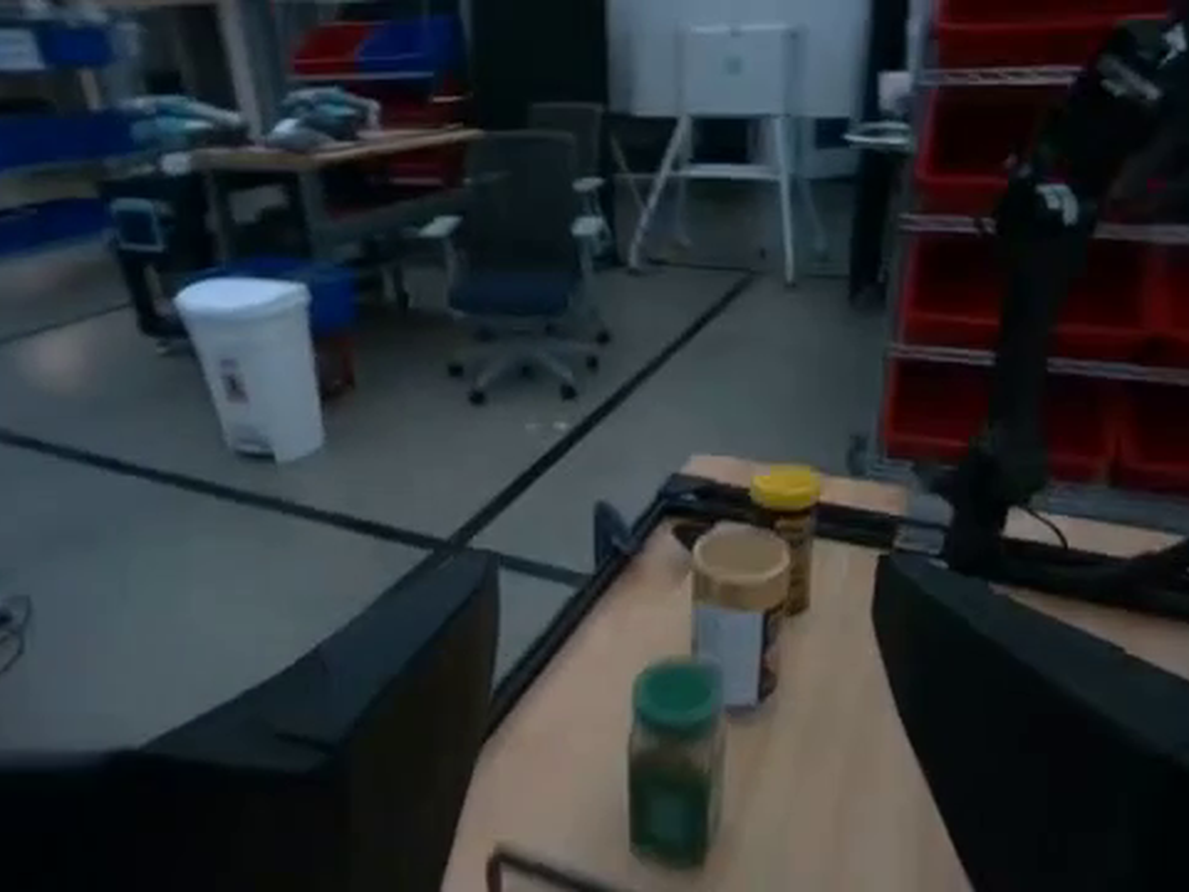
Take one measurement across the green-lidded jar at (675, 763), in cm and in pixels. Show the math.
Actual size ≈ 4.5 cm
Edge pixels: (630, 763), (722, 763)
Size in the image = 722 - 630 = 92 px
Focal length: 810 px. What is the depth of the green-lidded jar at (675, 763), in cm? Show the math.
Distance = focal length × actual size / size in the image = 810 × 4.5 / 92 = 39.6 cm
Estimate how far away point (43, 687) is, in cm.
189.9
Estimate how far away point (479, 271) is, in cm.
337.3
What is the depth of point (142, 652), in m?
2.003
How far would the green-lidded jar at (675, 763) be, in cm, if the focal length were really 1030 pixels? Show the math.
Distance = focal length × actual size / size in the image = 1030 × 4.5 / 92 = 50.4 cm
